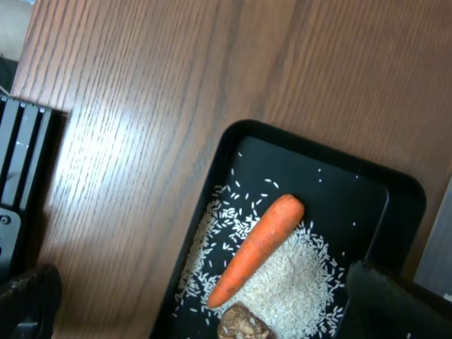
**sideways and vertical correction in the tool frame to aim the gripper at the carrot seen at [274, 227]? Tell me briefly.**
Go 6.4 cm to the right and 9.6 cm down.

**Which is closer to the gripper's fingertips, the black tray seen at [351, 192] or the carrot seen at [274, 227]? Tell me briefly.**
the carrot

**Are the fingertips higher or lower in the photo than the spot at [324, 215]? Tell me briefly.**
In the photo, the fingertips appear lower than the spot at [324, 215].

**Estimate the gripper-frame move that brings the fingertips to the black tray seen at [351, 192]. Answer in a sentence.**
The gripper should go 14.4 cm to the right, 7.9 cm down and 18.8 cm forward.

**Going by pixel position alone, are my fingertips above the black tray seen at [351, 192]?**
No.

